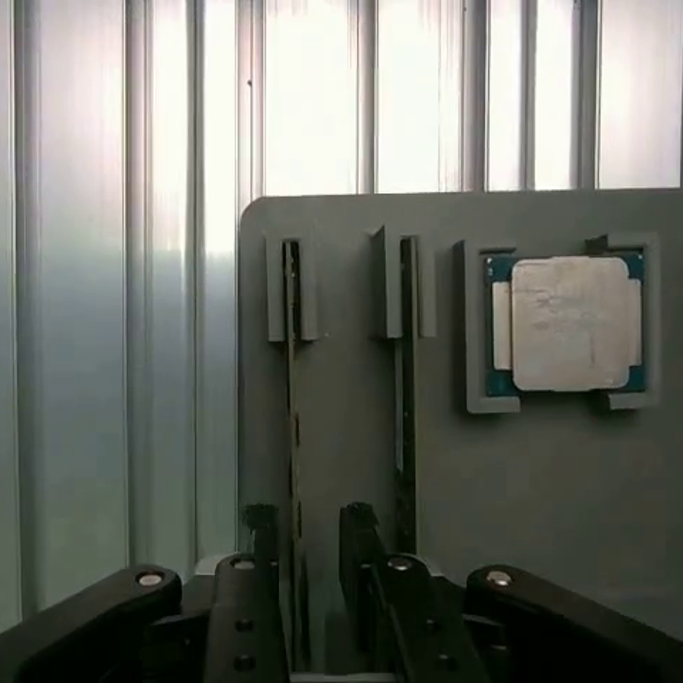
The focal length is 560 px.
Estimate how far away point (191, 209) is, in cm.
20.1
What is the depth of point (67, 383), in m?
0.201
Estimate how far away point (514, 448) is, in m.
0.195
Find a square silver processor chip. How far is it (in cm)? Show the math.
Position in the image: (578, 306)
Opposite edges: (574, 256), (577, 390)
Apparent size = √((577 − 574)² + (390 − 256)²) = 134 px
Physical size ≈ 4.3 cm
Depth = focal length × physical size / apparent size = 560 × 4.3 / 134 = 18.0 cm
